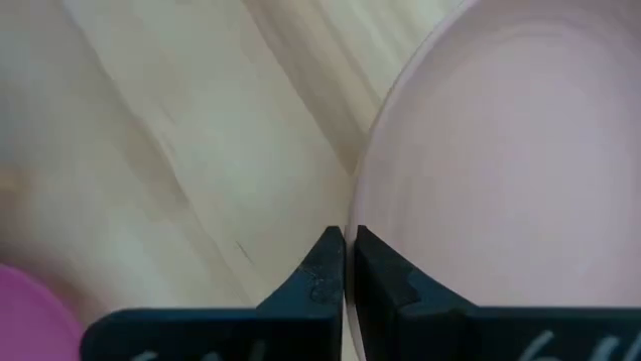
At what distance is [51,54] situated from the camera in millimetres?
226

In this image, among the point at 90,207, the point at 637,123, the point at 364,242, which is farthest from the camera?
the point at 90,207

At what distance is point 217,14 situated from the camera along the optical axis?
9.56 inches

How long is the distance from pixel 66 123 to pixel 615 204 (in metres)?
0.322

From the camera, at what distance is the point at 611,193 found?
144 millimetres

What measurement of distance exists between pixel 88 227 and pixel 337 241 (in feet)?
0.688

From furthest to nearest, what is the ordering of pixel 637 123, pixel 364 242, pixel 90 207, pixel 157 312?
pixel 90 207 > pixel 637 123 > pixel 364 242 > pixel 157 312

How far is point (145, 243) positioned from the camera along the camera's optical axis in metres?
0.225

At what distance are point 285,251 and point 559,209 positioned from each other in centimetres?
16.5

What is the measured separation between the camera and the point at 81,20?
0.230 metres

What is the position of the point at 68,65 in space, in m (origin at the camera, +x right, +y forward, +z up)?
(-0.178, 0.227, 0.081)

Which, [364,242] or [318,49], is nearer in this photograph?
[364,242]

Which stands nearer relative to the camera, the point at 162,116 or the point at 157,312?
the point at 157,312

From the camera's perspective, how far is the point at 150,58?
0.769 feet

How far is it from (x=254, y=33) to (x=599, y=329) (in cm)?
25.8

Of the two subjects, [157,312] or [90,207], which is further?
[90,207]

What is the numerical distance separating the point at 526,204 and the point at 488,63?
2.40 inches

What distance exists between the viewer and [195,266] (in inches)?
8.95

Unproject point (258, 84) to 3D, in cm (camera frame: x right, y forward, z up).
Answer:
(-4.6, 24.3, 7.1)

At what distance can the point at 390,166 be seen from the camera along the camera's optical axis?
0.117m

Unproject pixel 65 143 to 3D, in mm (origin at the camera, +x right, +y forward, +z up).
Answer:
(-177, 223, 25)

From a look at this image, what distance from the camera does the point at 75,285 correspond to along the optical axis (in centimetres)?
21.7

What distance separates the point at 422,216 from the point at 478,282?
3.9 centimetres
